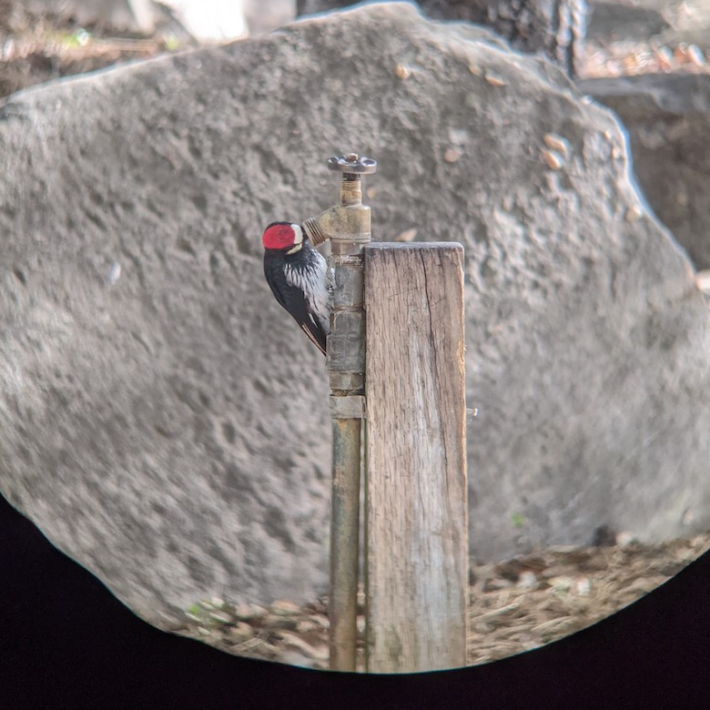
How wide is the wooden post at <414, 459> where the fingers would close on it? (in centimeters) Leave out the unit. 9.9
How wide is the metal pipe at <343, 399>, so I know how far to open the claw? (in centimeters) Leave out the unit. 3.2
